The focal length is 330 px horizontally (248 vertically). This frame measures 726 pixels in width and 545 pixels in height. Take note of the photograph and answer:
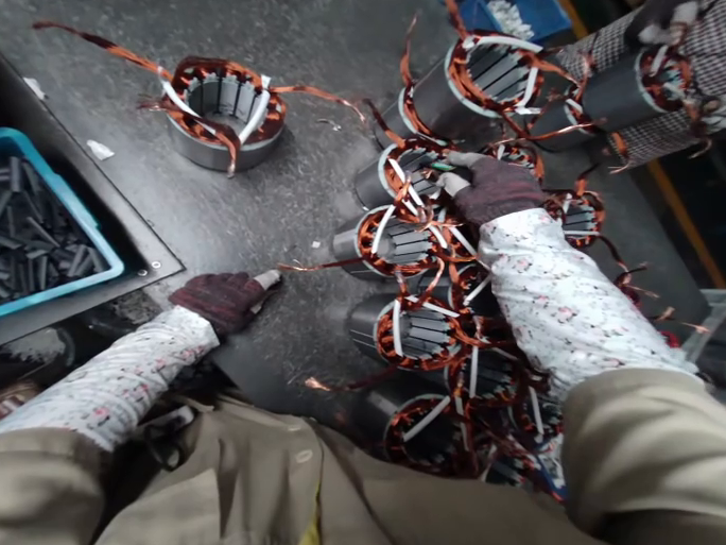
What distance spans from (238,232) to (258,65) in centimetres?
31.6

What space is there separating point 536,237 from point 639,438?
0.734 ft

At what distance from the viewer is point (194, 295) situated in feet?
1.197

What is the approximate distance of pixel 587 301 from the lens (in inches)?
12.54

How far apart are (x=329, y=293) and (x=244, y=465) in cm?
28.5

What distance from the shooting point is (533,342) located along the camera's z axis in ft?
1.139

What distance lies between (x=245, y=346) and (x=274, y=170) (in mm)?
327

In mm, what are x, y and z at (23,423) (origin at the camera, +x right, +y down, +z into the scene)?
(-222, 131, 195)

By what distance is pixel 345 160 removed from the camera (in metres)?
0.507

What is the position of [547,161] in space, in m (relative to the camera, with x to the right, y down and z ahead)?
(0.376, -0.306, 0.732)

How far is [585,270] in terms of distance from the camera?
33.9 centimetres

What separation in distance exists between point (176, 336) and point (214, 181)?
0.867 feet

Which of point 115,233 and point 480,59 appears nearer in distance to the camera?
point 115,233

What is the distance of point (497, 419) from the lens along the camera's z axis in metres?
0.485

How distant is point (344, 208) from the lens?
500 mm

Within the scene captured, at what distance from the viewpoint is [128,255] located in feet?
1.192

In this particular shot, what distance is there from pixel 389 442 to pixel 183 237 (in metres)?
0.434

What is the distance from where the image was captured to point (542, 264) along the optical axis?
35.2 centimetres

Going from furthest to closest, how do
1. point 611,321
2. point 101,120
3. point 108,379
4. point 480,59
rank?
point 480,59 > point 101,120 > point 611,321 > point 108,379

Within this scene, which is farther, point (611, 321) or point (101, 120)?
point (101, 120)

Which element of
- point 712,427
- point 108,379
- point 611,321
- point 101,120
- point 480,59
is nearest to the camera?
point 712,427

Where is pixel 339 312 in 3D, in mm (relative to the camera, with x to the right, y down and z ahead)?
(-37, 79, 491)

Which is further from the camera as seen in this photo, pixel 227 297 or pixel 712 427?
pixel 227 297
